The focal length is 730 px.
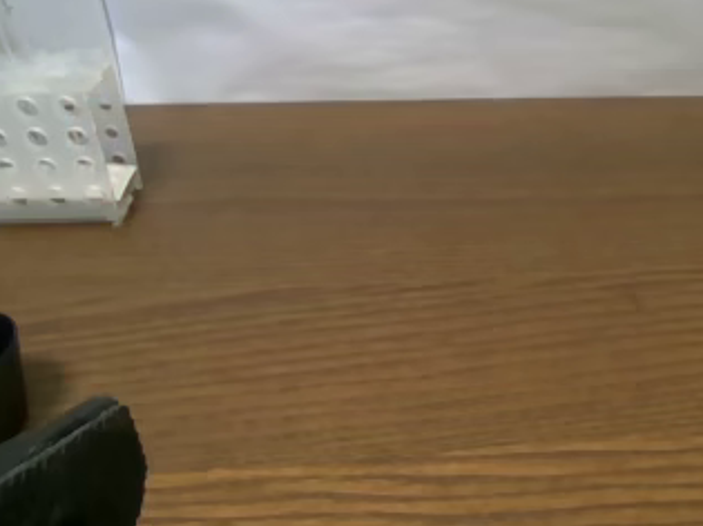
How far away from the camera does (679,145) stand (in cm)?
53.0

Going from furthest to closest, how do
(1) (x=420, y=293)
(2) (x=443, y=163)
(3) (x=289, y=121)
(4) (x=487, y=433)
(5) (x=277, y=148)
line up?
(3) (x=289, y=121), (5) (x=277, y=148), (2) (x=443, y=163), (1) (x=420, y=293), (4) (x=487, y=433)

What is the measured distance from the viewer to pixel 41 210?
19.13 inches

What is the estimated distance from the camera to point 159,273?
437 millimetres

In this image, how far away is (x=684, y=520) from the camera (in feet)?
0.893

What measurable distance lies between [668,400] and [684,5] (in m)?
0.386

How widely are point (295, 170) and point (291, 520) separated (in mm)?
286

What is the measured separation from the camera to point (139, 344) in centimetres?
38.7

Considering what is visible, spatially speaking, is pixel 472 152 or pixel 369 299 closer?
pixel 369 299

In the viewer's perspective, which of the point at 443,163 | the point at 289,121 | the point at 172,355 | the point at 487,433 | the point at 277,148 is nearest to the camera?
the point at 487,433

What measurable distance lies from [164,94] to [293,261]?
0.884 feet

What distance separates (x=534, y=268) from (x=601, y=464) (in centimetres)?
14.1

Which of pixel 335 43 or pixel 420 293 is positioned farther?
pixel 335 43

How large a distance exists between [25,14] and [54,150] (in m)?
0.201

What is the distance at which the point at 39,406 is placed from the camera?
35.9cm

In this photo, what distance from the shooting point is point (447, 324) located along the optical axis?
0.379 m

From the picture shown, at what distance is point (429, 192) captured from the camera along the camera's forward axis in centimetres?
49.1

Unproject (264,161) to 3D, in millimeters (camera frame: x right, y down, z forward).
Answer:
(-60, -74, 543)

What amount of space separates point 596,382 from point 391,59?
361 millimetres

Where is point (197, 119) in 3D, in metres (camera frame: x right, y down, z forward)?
(-0.118, -0.115, 0.607)

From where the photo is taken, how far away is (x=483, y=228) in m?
0.453

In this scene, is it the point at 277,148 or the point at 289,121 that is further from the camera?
the point at 289,121

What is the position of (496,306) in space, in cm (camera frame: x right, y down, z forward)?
(7.8, 2.3, 38.8)
